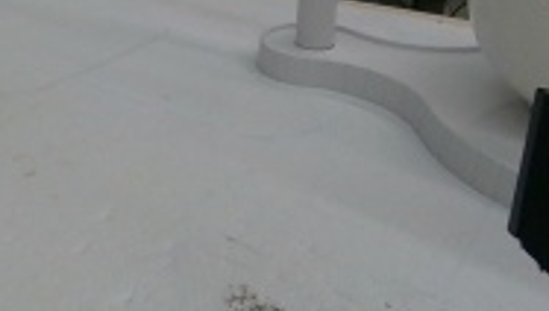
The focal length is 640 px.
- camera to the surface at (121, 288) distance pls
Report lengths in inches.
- ~7.5 inches.
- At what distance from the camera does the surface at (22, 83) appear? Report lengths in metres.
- ~0.311 metres.
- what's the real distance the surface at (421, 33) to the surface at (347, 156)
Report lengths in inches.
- ~6.4 inches.
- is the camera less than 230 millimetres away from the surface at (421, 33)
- No.
